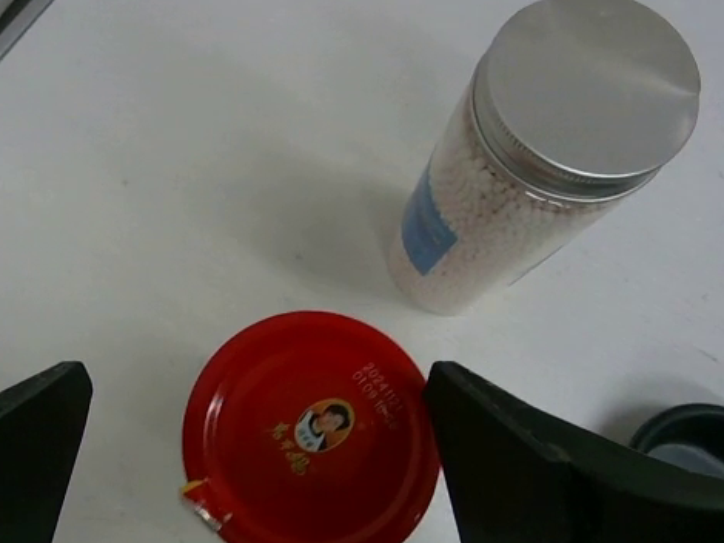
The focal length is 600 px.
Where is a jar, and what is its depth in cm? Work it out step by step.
Position in the image: (579, 104)
Edges: (467, 88), (597, 218)
Apparent size = sqrt((597 - 467)**2 + (218 - 88)**2) = 184 px
Real size ~ 5.2 cm
Distance = focal length * real size / apparent size = 600 * 5.2 / 184 = 17.0 cm
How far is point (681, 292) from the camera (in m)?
0.298
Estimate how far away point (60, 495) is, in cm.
13.3
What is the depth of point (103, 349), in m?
0.291
